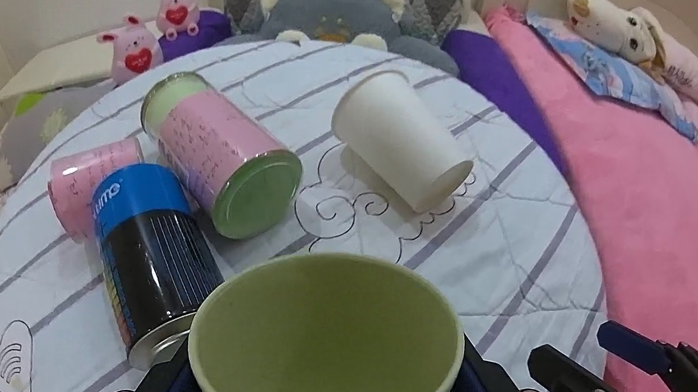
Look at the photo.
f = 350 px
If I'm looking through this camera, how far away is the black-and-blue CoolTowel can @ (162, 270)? 14.5 cm
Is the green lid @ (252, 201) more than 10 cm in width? no
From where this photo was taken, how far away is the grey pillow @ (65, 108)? 76.1 cm
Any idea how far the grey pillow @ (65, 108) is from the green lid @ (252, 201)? 98.7 cm
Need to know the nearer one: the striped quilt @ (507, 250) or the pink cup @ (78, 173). the pink cup
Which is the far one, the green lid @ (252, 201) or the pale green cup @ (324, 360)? the green lid
